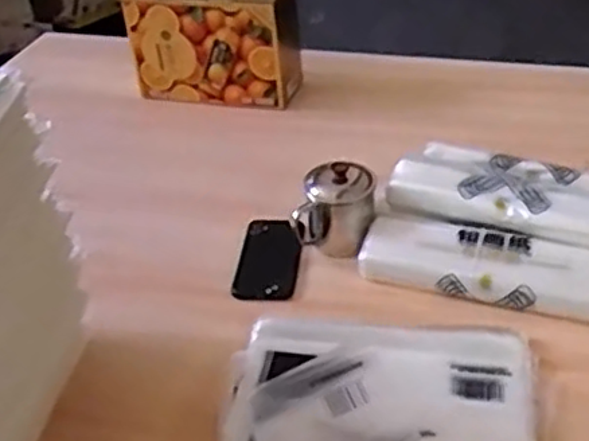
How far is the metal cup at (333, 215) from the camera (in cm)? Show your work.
Edge pixels: (333, 161), (333, 258)
Actual span ≈ 12.3 cm
Apparent span = 258 - 161 = 97 px
Focal length ≈ 780 px
Distance = focal length · actual span / apparent span = 780 · 12.3 / 97 = 98.9 cm
